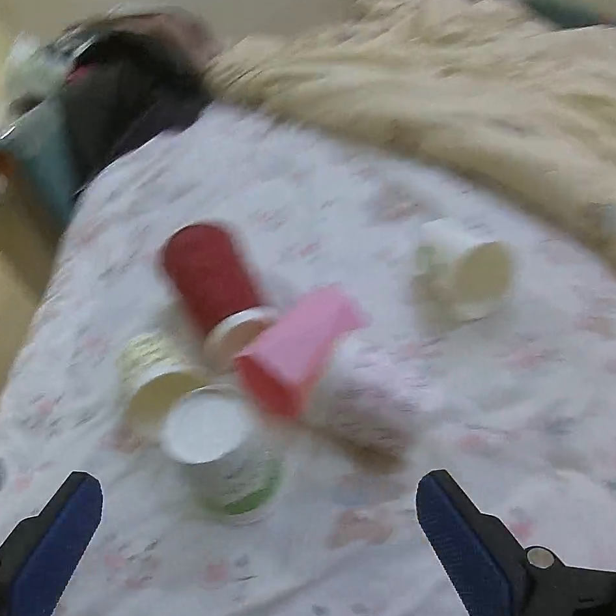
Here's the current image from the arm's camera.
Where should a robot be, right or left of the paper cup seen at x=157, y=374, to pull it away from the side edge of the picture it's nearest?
right
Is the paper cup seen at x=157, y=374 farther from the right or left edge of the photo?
right
